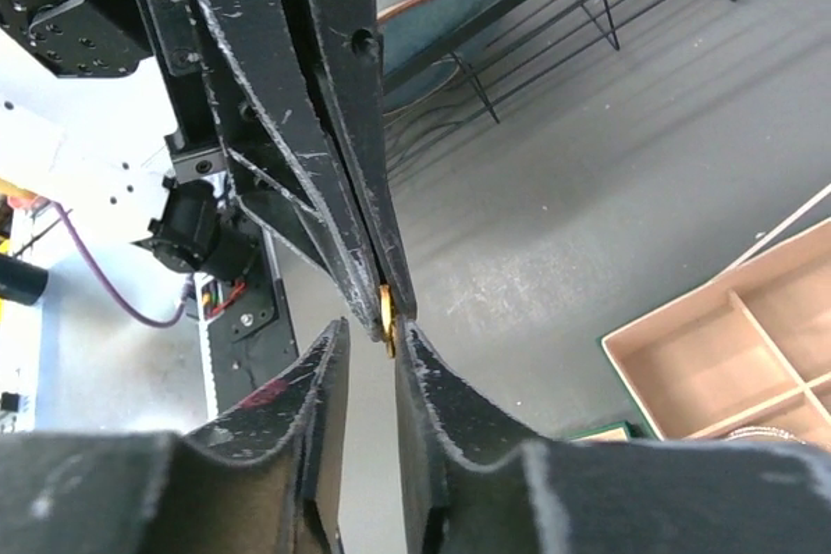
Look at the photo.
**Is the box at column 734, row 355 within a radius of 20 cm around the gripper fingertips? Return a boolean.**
False

